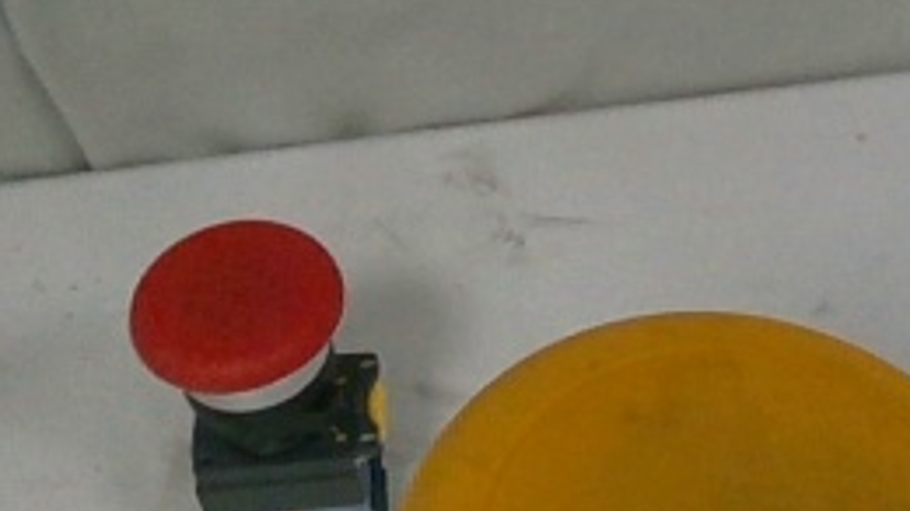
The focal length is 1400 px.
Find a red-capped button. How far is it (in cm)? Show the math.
Location: (236, 306)
Edge pixels: (131, 308), (341, 308)
Size in pixels = 341 - 131 = 210 px
Physical size ≈ 3.7 cm
Distance = focal length * physical size / size in pixels = 1400 * 3.7 / 210 = 24.7 cm
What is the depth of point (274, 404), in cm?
24.8
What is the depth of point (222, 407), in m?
0.25
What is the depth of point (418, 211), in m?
0.35
